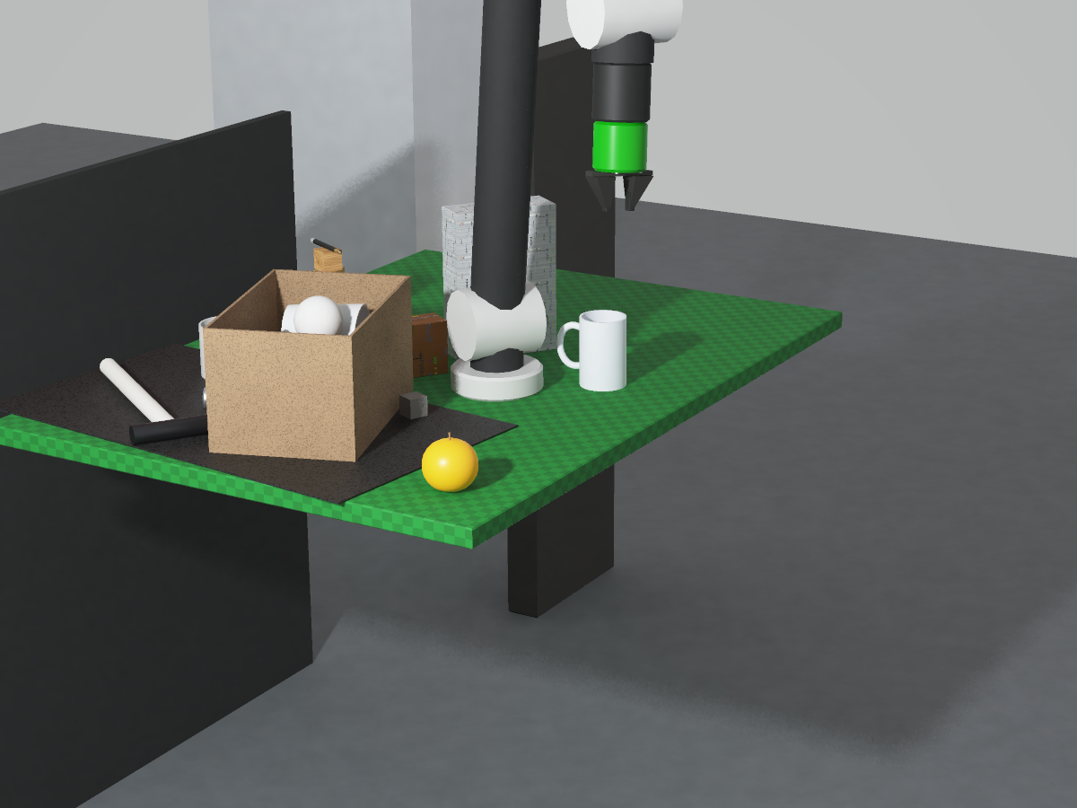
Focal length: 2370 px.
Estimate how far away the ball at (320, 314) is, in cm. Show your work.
Actual size ~ 6.4 cm
Opposite edges: (294, 313), (342, 316)
Apparent size = sqrt((342 - 294)**2 + (316 - 313)**2) = 48 px
Distance from the camera = focal length * actual size / apparent size = 2370 * 6.4 / 48 = 316.0 cm
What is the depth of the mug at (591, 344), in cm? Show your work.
Actual size ~ 11.6 cm
Opposite edges: (591, 311), (591, 390)
Apparent size = 390 - 311 = 79 px
Distance from the camera = focal length * actual size / apparent size = 2370 * 11.6 / 79 = 348.0 cm
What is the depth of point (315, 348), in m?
3.048
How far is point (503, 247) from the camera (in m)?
3.266
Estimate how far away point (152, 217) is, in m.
3.933
